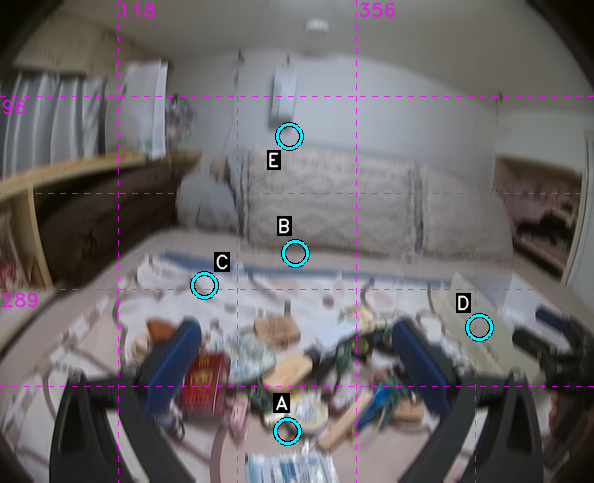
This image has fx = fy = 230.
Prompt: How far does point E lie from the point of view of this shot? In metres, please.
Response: 1.113 m

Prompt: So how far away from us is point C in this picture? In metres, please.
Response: 0.484 m

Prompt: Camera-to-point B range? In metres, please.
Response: 0.781 m

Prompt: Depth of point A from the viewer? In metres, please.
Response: 0.221 m

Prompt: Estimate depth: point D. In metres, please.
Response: 0.310 m

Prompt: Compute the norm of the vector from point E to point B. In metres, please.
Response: 0.715 m

